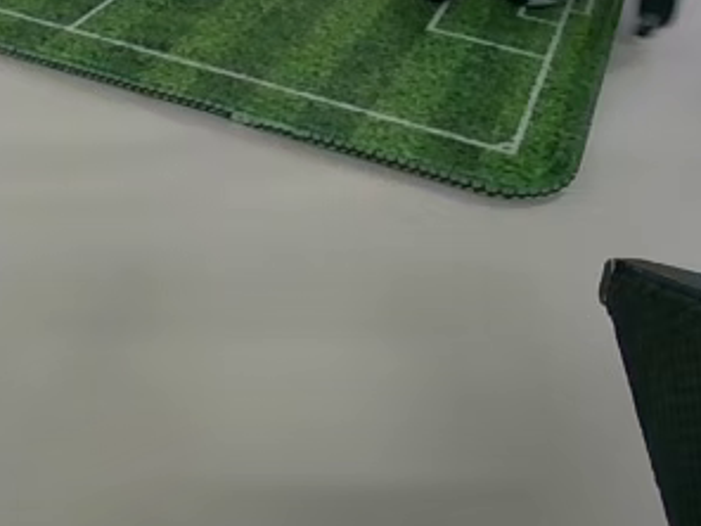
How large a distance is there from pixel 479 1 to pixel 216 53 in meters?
0.08

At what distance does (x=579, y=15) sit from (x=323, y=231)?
0.12 metres

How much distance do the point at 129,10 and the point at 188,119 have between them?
0.05 metres

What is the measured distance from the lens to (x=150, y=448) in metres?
0.12

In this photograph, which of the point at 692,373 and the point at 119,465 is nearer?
the point at 692,373

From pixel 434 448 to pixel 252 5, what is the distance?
0.460 ft

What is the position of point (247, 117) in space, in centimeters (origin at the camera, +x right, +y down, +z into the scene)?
(-2.2, -3.0, 19.4)

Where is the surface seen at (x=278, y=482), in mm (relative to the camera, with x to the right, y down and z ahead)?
(-10, 29, 125)

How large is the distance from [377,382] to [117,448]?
40 mm

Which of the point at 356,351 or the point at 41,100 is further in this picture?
the point at 41,100

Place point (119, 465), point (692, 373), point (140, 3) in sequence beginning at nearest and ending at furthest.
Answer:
point (692, 373), point (119, 465), point (140, 3)

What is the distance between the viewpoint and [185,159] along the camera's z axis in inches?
7.16

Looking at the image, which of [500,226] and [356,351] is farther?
[500,226]

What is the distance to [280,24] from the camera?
226 millimetres

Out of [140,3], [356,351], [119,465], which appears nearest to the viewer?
[119,465]

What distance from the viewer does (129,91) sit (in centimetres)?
19.8

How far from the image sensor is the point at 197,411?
132 mm

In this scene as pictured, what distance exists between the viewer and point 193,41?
0.21 m

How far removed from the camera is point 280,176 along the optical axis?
0.596 feet

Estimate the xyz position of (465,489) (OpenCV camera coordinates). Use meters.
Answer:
(0.015, 0.029, 0.126)

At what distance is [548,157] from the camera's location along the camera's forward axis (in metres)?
0.20

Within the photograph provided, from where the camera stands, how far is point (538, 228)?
18.0 centimetres

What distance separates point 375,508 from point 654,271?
4.7 centimetres
